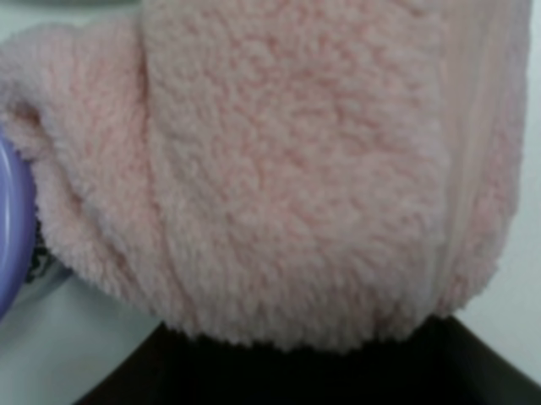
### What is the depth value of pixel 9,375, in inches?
6.9 inches

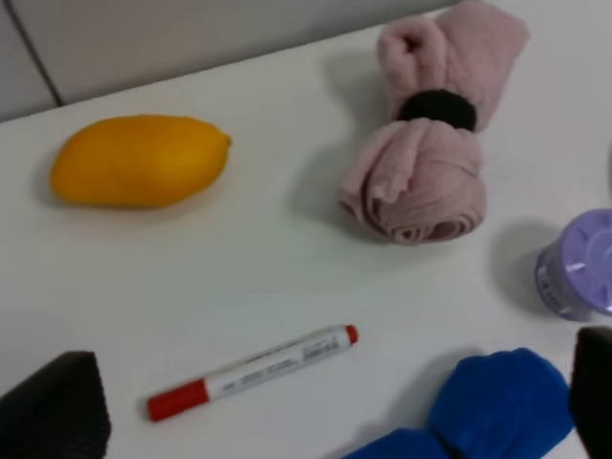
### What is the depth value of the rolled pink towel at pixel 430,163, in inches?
13.9 inches

